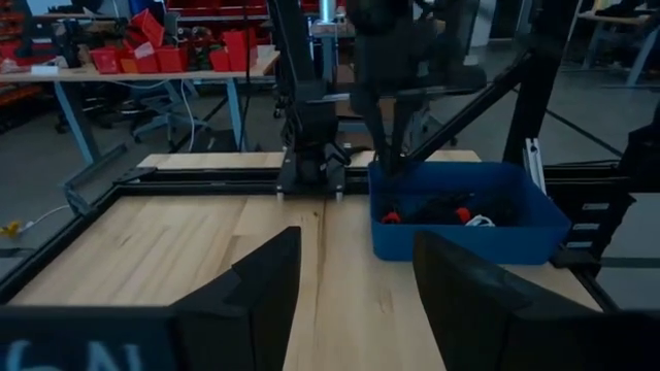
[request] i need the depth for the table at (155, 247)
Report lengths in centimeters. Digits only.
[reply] 49.9
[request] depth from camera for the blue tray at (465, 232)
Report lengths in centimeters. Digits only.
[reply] 42.5
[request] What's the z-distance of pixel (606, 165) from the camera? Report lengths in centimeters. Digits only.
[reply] 64.1
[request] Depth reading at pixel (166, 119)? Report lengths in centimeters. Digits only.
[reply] 317.5
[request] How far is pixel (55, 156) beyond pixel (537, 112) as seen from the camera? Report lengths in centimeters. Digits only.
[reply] 233.2
